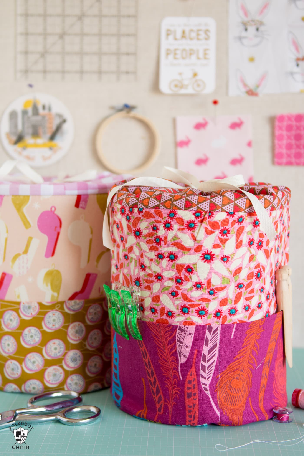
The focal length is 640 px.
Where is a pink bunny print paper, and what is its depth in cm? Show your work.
Position in the image: (215, 146)
Edges: (177, 141), (251, 152)
Size in pixels = √((251 - 177)² + (152 - 141)²) = 75 px
Real size ≈ 9.5 cm
Distance from the camera = focal length · real size / size in pixels = 640 · 9.5 / 75 = 81.1 cm
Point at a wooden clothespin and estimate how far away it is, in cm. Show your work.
Position in the image: (285, 307)
Edges: (283, 266), (289, 367)
Size in pixels = √((289 - 283)² + (367 - 266)²) = 101 px
Real size ≈ 10.0 cm
Distance from the camera = focal length · real size / size in pixels = 640 · 10.0 / 101 = 63.4 cm
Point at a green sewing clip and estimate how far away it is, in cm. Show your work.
Position in the image: (131, 314)
Edges: (125, 289), (137, 339)
Size in pixels = √((137 - 125)² + (339 - 289)²) = 51 px
Real size ≈ 5.0 cm
Distance from the camera = focal length · real size / size in pixels = 640 · 5.0 / 51 = 62.7 cm
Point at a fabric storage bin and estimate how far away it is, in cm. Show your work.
Position in the image: (201, 303)
Edges: (197, 189), (203, 423)
Size in pixels = √((203 - 197)² + (423 - 189)²) = 234 px
Real size ≈ 22.1 cm
Distance from the camera = focal length · real size / size in pixels = 640 · 22.1 / 234 = 60.4 cm
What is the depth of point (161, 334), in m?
0.61
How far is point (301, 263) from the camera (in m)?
0.82
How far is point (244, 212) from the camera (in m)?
0.59
